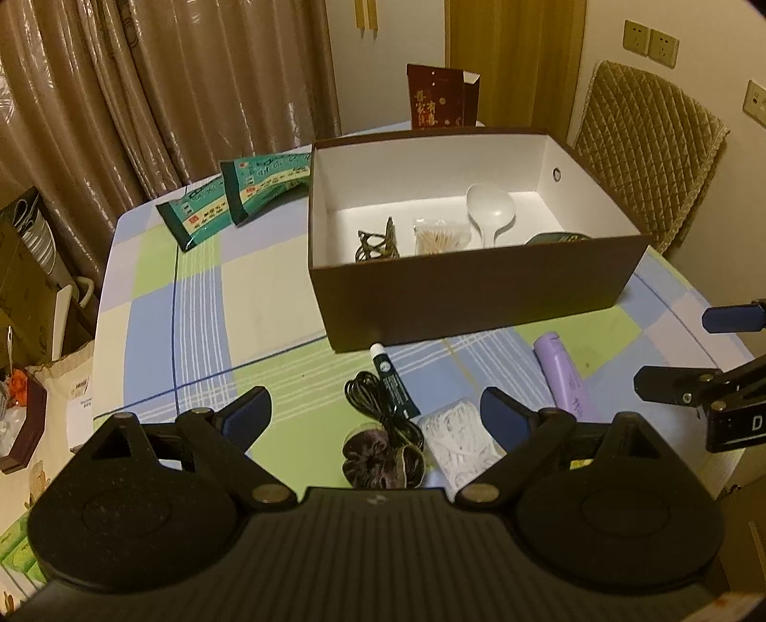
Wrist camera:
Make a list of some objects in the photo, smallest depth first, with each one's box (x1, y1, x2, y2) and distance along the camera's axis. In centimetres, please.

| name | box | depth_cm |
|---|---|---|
| dark brown scrunchie | [342, 423, 425, 489] | 25.8 |
| clear plastic packet | [417, 400, 502, 500] | 26.8 |
| brown box | [308, 128, 649, 352] | 27.8 |
| purple tube | [533, 332, 598, 422] | 28.9 |
| black coiled cable | [344, 371, 424, 451] | 30.8 |
| clear plastic packet | [414, 219, 472, 255] | 42.7 |
| white plastic spoon | [466, 183, 516, 248] | 46.4 |
| green snack packet | [157, 177, 232, 252] | 50.6 |
| green snack packet | [220, 153, 311, 226] | 52.2 |
| brown box | [407, 64, 480, 129] | 52.3 |

